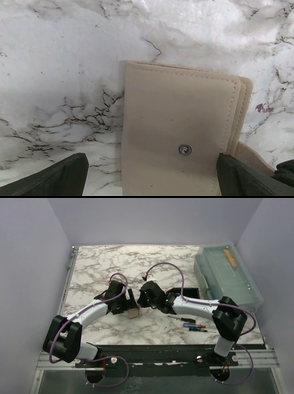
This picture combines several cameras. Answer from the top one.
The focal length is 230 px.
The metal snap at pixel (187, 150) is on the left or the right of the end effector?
right
